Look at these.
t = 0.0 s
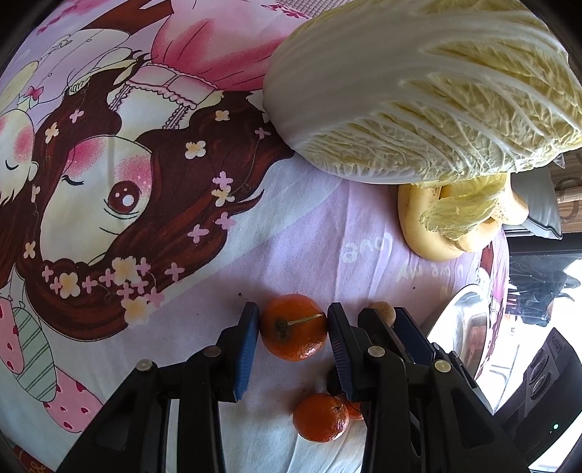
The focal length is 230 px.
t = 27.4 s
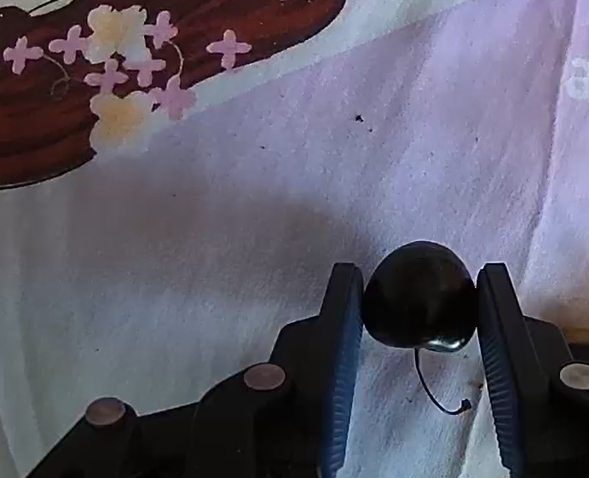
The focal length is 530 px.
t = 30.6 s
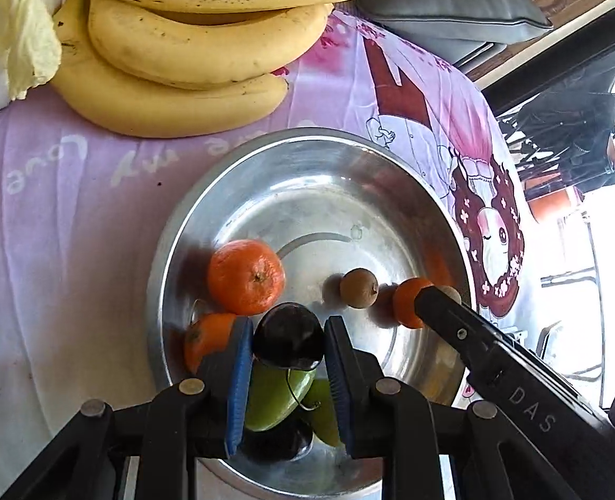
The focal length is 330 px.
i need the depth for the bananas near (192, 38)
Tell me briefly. Maybe 13.4 centimetres.
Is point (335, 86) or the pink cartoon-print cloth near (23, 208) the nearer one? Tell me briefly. The pink cartoon-print cloth near (23, 208), it seems.
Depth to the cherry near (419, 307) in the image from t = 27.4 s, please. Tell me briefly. The depth is 11.7 centimetres.
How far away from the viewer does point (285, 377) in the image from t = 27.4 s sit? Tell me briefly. Close to 8.7 centimetres.
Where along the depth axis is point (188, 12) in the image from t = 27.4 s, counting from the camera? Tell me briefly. 12.3 centimetres from the camera.
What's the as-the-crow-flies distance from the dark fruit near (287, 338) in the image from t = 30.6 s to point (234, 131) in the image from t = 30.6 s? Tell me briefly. My estimate is 14.9 centimetres.
